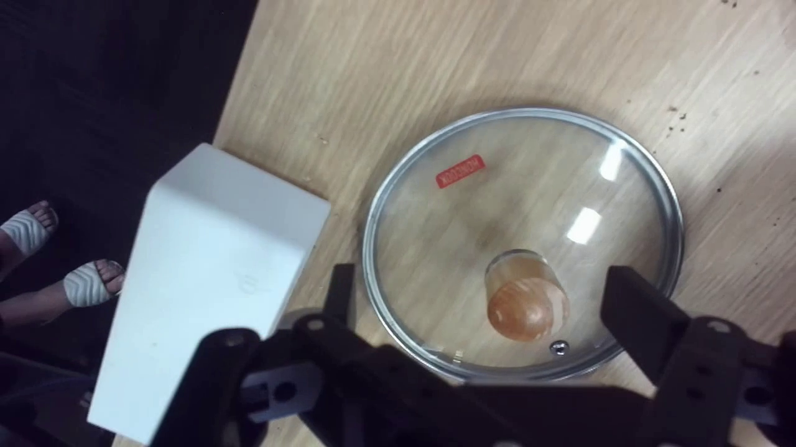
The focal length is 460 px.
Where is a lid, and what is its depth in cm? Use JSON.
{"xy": [526, 200], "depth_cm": 24.1}
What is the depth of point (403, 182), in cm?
24.4
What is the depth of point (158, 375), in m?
0.243
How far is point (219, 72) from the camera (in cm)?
97.8
